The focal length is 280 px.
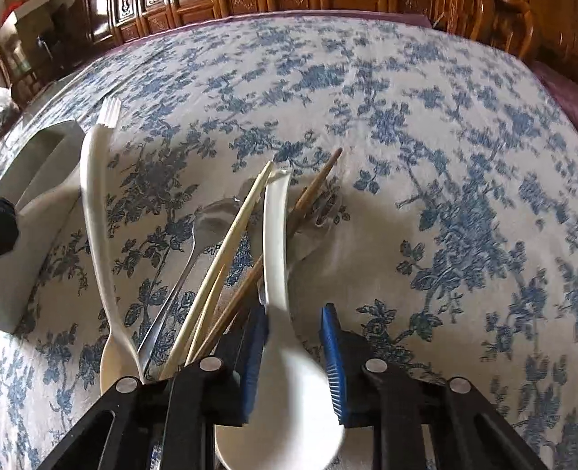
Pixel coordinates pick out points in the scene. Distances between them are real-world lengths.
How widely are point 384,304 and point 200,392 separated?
0.099m

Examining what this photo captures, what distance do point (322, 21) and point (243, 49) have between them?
0.178 meters

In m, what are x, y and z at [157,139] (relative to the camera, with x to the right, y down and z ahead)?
(-0.124, -0.091, 0.231)

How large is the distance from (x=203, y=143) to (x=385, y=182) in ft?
0.481

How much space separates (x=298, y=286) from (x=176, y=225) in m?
0.091

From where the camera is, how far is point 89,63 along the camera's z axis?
1035mm

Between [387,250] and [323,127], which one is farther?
[323,127]

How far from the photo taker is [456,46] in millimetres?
316

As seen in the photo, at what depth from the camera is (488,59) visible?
0.296m

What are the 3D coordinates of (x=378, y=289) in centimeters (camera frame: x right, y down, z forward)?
(4.6, 2.8, 13.6)

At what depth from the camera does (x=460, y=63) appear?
27.7 cm

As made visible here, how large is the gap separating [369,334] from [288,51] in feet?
1.134

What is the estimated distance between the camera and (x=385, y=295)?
13.3cm

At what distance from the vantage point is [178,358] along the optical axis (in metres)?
0.122

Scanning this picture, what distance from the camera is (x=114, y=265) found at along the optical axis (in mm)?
162

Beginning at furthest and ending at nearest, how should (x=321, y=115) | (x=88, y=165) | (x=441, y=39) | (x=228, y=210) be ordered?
(x=441, y=39) → (x=321, y=115) → (x=228, y=210) → (x=88, y=165)

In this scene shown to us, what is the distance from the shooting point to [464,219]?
0.151 m

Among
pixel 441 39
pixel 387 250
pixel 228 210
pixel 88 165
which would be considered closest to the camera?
pixel 88 165

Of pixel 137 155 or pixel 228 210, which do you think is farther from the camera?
pixel 137 155

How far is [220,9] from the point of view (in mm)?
903

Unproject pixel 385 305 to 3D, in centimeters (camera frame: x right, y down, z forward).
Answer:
(4.9, 3.5, 13.1)

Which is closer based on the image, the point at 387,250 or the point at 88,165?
the point at 88,165

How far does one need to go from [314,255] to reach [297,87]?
0.186 metres
